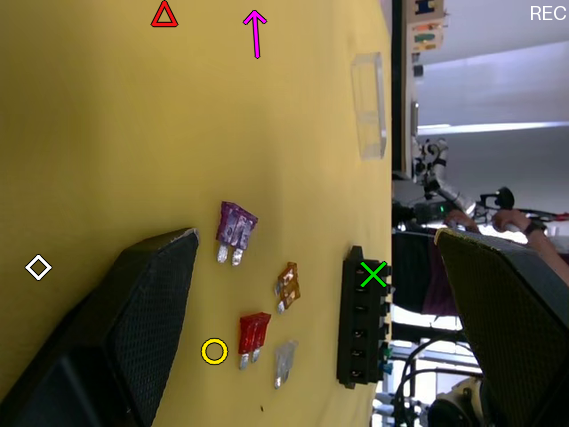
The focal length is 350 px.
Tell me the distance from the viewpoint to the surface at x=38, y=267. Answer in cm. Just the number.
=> 6.1
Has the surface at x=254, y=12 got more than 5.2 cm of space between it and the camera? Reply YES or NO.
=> YES
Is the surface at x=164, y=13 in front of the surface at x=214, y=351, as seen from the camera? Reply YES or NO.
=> YES
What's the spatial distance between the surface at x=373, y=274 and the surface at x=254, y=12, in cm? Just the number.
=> 19.6
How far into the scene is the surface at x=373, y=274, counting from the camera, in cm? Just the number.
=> 26.2
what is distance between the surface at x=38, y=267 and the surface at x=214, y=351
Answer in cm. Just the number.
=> 6.4
